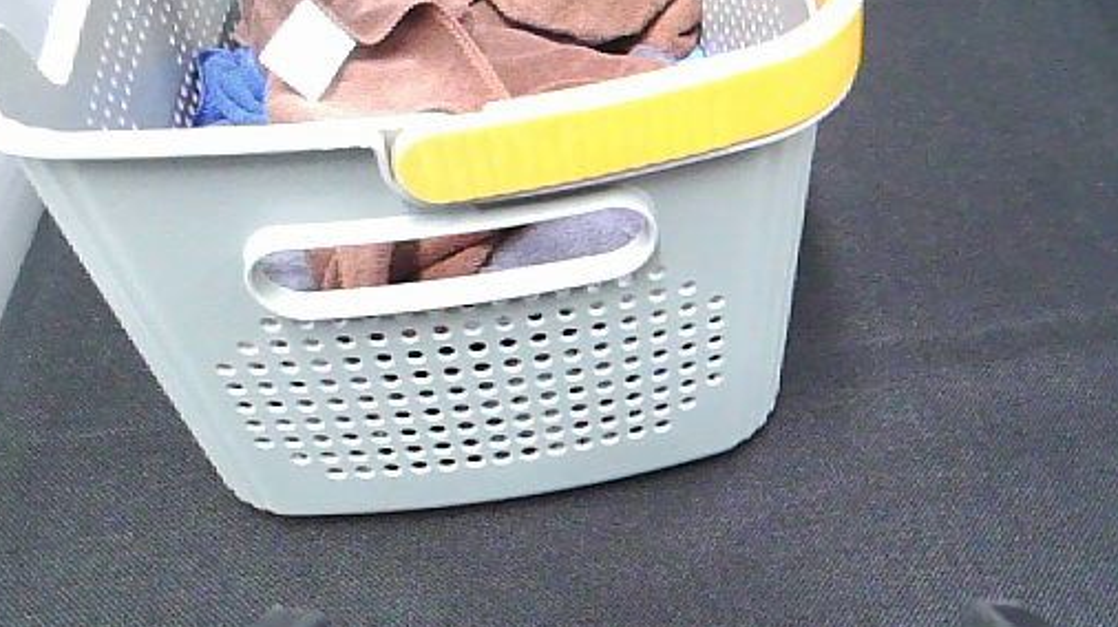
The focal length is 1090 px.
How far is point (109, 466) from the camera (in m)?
0.459
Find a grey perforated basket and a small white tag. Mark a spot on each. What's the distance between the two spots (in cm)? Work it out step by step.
Grey perforated basket: pixel (513, 380), depth ≈ 38.1 cm
Small white tag: pixel (314, 54), depth ≈ 44.4 cm
Difference across the image ≈ 15.9 cm
Depth difference = 44.4 − 38.1 = 6.3 cm
Straight-line distance = √(difference across the image² + depth difference²) = √(15.9² + 6.3²) = 17.1 cm
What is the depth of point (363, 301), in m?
0.333
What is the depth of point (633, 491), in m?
0.441
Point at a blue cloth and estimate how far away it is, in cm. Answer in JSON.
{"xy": [219, 82], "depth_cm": 49.7}
